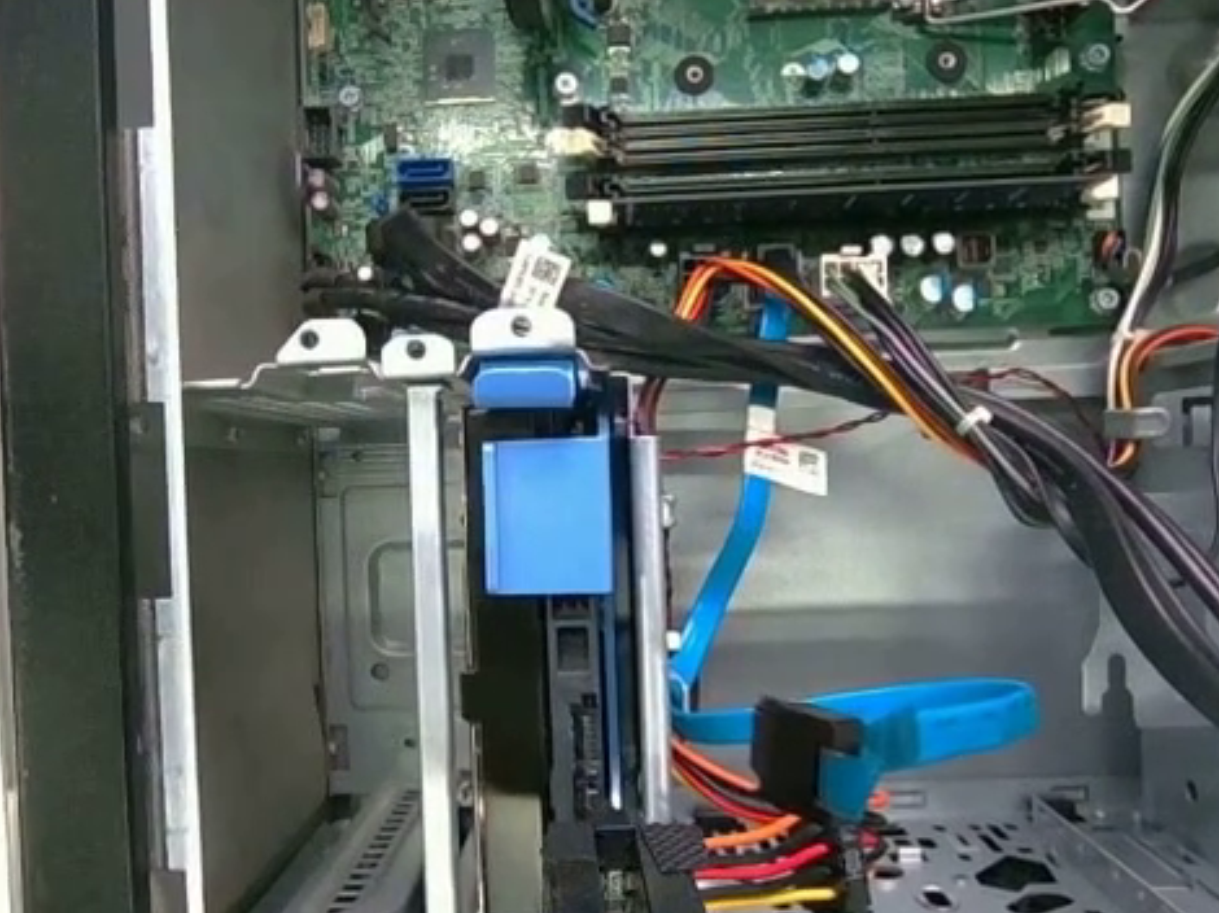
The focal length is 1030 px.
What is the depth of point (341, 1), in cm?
31.8
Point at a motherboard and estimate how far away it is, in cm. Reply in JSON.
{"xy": [652, 55], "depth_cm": 31.4}
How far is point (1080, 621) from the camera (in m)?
0.323
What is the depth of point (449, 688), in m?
0.180
